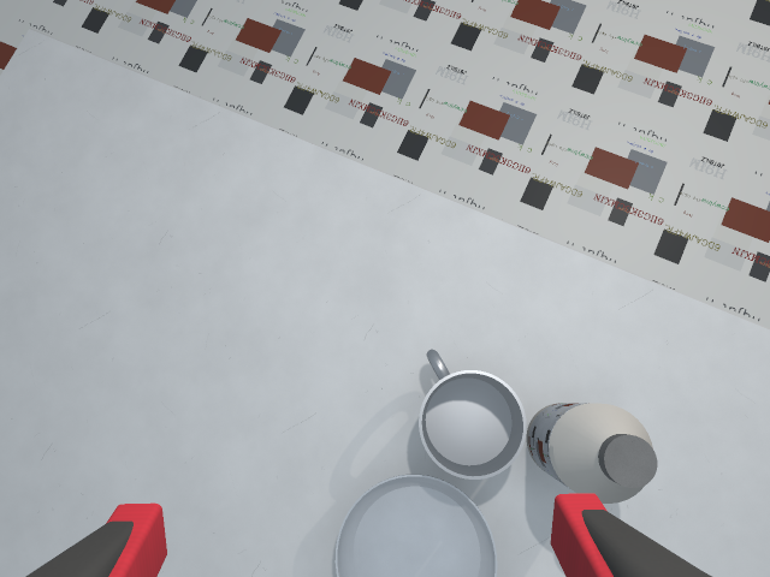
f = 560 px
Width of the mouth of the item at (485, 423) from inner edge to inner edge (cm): 8.0
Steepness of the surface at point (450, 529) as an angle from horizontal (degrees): 0
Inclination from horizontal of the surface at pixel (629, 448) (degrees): 0
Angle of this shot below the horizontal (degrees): 77
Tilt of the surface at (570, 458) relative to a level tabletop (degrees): 62
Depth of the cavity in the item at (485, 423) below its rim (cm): 6.7
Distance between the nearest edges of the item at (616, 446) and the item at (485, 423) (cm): 1.2
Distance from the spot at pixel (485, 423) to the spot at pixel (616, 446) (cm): 18.9
